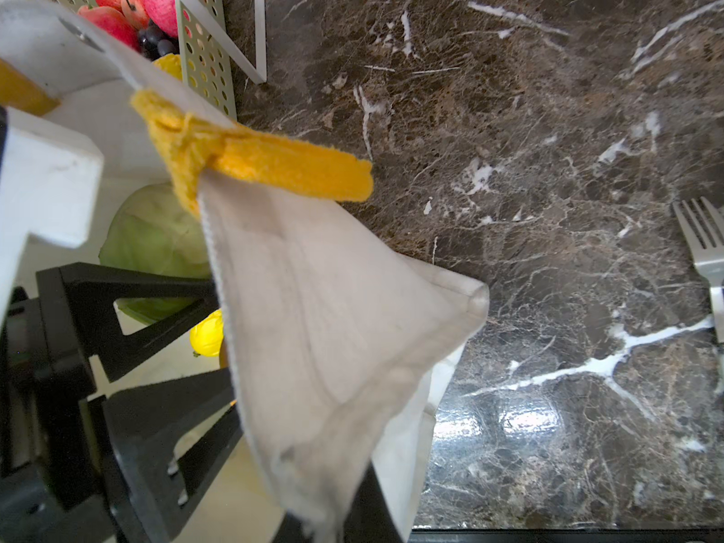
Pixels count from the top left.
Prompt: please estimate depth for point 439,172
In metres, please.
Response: 0.275 m, roughly.

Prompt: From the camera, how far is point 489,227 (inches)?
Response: 10.4 in from the camera.

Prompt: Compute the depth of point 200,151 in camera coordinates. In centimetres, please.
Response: That's 6.2 cm.

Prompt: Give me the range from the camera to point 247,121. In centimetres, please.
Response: 32.4 cm, roughly.

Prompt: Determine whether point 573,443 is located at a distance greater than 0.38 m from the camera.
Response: No.

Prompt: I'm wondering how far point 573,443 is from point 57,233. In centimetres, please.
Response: Best guess: 32.5 cm.

